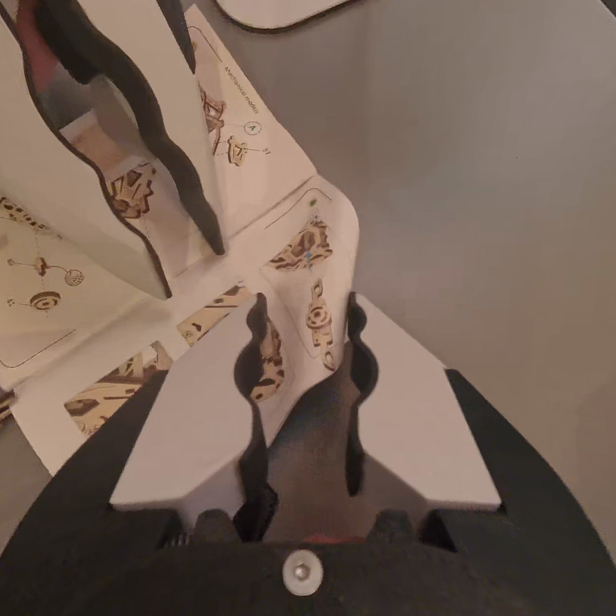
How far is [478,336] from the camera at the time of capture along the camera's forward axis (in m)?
0.153

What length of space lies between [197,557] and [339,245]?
0.414 ft

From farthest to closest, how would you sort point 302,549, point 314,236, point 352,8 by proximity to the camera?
point 352,8
point 314,236
point 302,549

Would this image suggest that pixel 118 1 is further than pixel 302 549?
Yes

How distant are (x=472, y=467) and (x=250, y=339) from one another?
0.214ft

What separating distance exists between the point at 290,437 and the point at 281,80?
0.583 feet

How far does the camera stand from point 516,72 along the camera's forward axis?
0.629ft

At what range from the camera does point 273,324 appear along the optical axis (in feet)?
0.503

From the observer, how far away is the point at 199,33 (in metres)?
0.197

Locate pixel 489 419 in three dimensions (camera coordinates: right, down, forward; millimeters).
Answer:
(42, 26, 78)

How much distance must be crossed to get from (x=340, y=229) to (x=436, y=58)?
116 millimetres

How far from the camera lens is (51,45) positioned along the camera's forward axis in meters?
0.132

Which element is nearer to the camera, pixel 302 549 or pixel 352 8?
pixel 302 549

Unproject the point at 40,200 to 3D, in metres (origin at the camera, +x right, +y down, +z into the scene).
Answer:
(-0.077, -0.030, 0.102)

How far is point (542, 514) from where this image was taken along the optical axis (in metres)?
0.058

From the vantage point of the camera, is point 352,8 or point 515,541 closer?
point 515,541

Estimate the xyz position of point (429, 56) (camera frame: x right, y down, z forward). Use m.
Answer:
(0.064, -0.131, 0.194)

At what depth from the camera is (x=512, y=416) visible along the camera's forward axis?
14.3 centimetres

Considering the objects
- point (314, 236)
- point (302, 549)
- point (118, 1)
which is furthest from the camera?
point (314, 236)

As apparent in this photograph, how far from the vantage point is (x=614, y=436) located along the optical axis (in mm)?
141

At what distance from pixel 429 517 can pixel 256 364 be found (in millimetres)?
62

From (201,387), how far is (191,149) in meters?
0.092

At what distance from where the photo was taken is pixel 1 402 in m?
0.139
